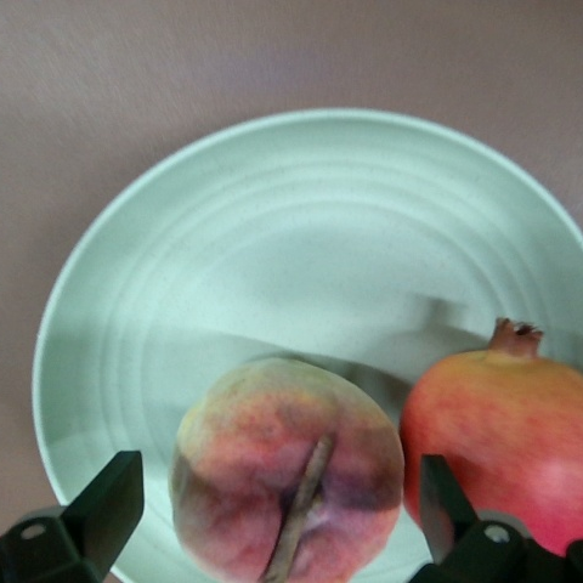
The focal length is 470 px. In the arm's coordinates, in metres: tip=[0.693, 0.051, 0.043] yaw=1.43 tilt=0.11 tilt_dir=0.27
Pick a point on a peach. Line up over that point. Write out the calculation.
Peach: at (286, 486)
Going straight down, the gripper lands at: (285, 464)
Error right in the image ~ 0.001 m
Error up in the image ~ 0.006 m (as if seen from straight overhead; perspective puts the point's pixel below the landing spot)
Image right, in the arm's axes = (cos(yaw), sin(yaw)) = (cos(1.43), sin(1.43)) = (0.140, 0.990)
Image up, in the arm's axes = (-sin(yaw), cos(yaw)) = (-0.990, 0.140)
Move = error right * image right + error up * image up = 0.001 * (0.140, 0.990) + 0.006 * (-0.990, 0.140) = (-0.006, 0.002) m
Target = tip + move = (0.693, 0.051) + (-0.006, 0.002) = (0.687, 0.053) m
Length of the move = sqrt((-0.006)**2 + 0.002**2) = 0.006 m
Lined up before moving (within 0.02 m)? 0.006 < 0.02, so yes
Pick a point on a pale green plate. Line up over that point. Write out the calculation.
Pale green plate: at (288, 207)
Going straight down, the gripper lands at: (285, 464)
Error right in the image ~ 0.004 m
Error up in the image ~ 0.086 m
Image right, in the arm's axes = (cos(yaw), sin(yaw)) = (cos(1.43), sin(1.43)) = (0.140, 0.990)
Image up, in the arm's axes = (-sin(yaw), cos(yaw)) = (-0.990, 0.140)
Move = error right * image right + error up * image up = 0.004 * (0.140, 0.990) + 0.086 * (-0.990, 0.140) = (-0.085, 0.016) m
Target = tip + move = (0.693, 0.051) + (-0.085, 0.016) = (0.608, 0.067) m
Length of the move = sqrt((-0.085)**2 + 0.016**2) = 0.086 m
Lined up before moving (within 0.02 m)? 0.086 >= 0.02, so no
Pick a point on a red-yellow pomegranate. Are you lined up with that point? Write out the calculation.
Red-yellow pomegranate: at (520, 442)
Going straight down, the gripper lands at: (285, 464)
Error right in the image ~ 0.074 m
Error up in the image ~ 0.015 m
Image right, in the arm's axes = (cos(yaw), sin(yaw)) = (cos(1.43), sin(1.43)) = (0.140, 0.990)
Image up, in the arm's axes = (-sin(yaw), cos(yaw)) = (-0.990, 0.140)
Move = error right * image right + error up * image up = 0.074 * (0.140, 0.990) + 0.015 * (-0.990, 0.140) = (-0.004, 0.075) m
Target = tip + move = (0.693, 0.051) + (-0.004, 0.075) = (0.689, 0.126) m
Length of the move = sqrt((-0.004)**2 + 0.075**2) = 0.075 m
Lined up (within 0.02 m)? 0.075 >= 0.02, so no
